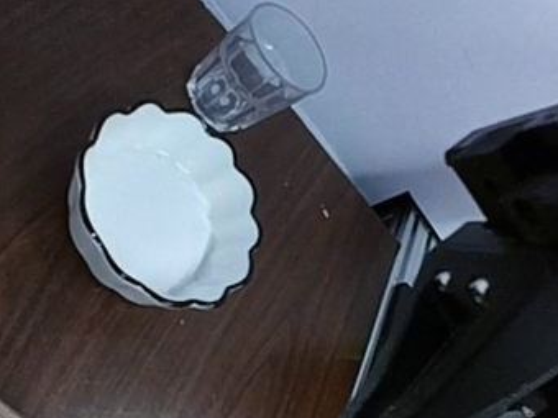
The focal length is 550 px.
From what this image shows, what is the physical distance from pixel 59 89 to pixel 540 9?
1.364 feet

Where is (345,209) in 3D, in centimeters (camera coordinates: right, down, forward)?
(6.7, 0.0, 55.6)

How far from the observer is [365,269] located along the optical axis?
54.2cm

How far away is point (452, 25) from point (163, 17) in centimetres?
26.7

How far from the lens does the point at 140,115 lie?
0.354 metres

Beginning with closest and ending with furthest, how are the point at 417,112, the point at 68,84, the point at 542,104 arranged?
1. the point at 68,84
2. the point at 542,104
3. the point at 417,112

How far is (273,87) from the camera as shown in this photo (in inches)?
16.23

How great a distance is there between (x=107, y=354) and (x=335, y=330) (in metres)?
0.222

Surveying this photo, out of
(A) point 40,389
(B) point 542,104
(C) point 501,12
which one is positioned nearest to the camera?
(A) point 40,389

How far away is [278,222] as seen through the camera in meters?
0.475

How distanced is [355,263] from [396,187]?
0.139 metres

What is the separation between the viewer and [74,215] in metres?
0.309

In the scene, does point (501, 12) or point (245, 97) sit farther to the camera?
point (501, 12)

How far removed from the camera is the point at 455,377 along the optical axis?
10.8 cm

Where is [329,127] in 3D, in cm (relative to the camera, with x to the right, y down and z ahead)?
(5.5, -9.1, 60.8)

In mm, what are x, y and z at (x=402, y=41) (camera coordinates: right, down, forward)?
(119, -168, 523)

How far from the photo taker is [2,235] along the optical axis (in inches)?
11.71

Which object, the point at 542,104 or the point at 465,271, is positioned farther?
the point at 542,104

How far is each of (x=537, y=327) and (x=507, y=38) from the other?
0.457 m

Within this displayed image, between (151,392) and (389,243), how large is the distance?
342mm

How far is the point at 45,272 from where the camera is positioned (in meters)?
0.309

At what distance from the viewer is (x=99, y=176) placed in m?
0.343

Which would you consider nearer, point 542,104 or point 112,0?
point 112,0
